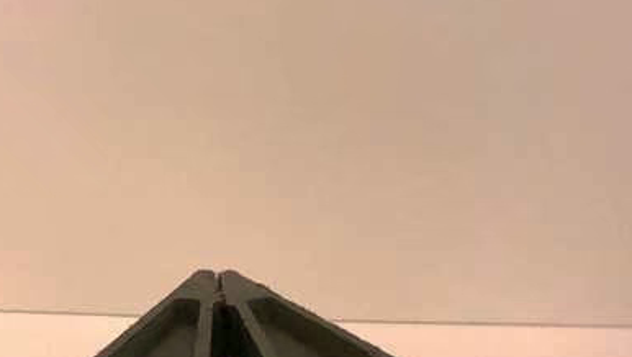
Looking at the surface at column 230, row 311 and the surface at column 426, row 308, what sits nearer the lens is the surface at column 230, row 311.
Seen from the camera, the surface at column 328, row 198 lies at a depth of 73 cm.
From the lens, the surface at column 583, row 290 is about 83 cm away.
The scene depth at the surface at column 428, row 197 is 74 cm.
Measured from the camera, the surface at column 45, row 120 is 64 cm away.
The surface at column 17, row 7 has a depth from the camera of 59 cm.
Between the surface at column 17, row 7 and the surface at column 328, row 198, the distance is 35 cm.
